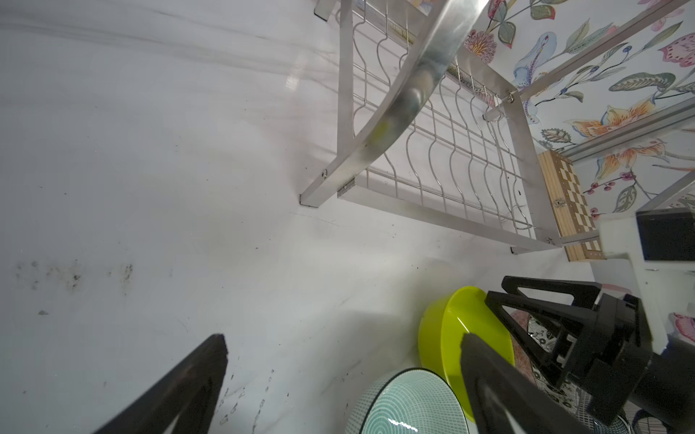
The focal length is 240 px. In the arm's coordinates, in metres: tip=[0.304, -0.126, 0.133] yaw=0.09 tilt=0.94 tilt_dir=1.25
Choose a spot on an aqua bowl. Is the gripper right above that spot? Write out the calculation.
Aqua bowl: at (410, 406)
Going straight down, the gripper lands at: (264, 332)
Gap right in the image ≈ 0.126 m
Gap up in the image ≈ -0.060 m
Image right, in the arm's axes = (cos(yaw), sin(yaw)) = (cos(0.09), sin(0.09)) = (0.996, 0.090)
Image up, in the arm's axes = (-sin(yaw), cos(yaw)) = (-0.090, 0.996)
Move = gap right * image right + gap up * image up = 0.126 * (0.996, 0.090) + (-0.060) * (-0.090, 0.996) = (0.131, -0.048) m
Goal = tip + move = (0.304, -0.126) + (0.131, -0.048) = (0.435, -0.174) m
Length of the move = sqrt(0.131^2 + (-0.048)^2) = 0.140 m
Lined up (within 0.02 m)? 0.140 >= 0.02, so no
